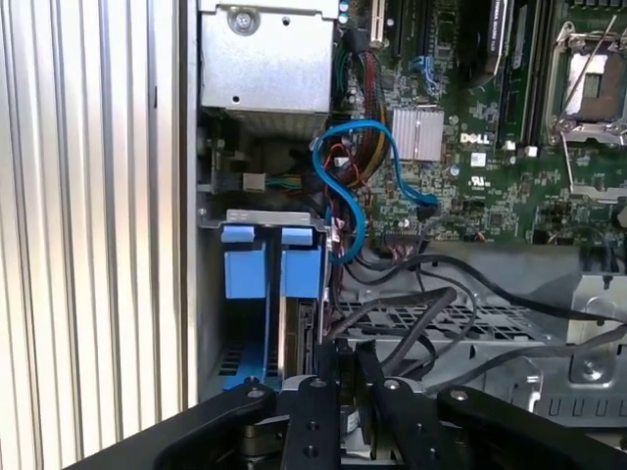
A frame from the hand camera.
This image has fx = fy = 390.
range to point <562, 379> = 29.3 cm
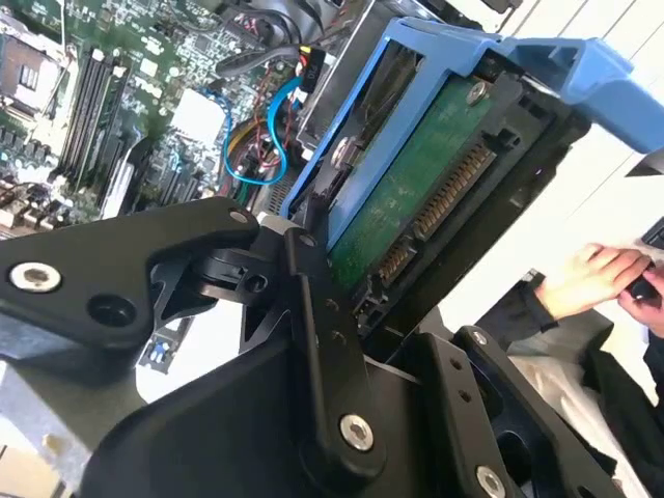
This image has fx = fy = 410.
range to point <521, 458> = 9.7 cm
